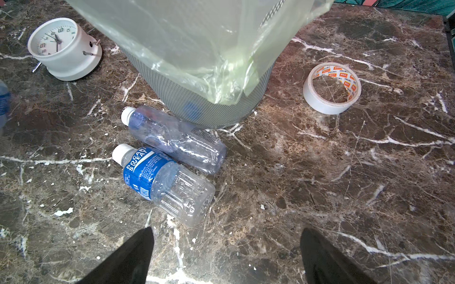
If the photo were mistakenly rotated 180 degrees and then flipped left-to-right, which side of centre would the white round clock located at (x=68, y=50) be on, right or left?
Left
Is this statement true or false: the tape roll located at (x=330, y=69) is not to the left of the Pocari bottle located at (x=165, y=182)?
True
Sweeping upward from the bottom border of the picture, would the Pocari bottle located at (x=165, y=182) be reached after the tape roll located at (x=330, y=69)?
No
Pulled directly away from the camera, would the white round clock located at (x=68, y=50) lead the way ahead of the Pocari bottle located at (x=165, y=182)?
Yes
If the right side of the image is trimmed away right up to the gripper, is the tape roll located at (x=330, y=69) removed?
Yes
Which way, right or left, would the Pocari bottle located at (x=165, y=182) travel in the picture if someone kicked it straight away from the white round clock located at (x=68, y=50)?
Right
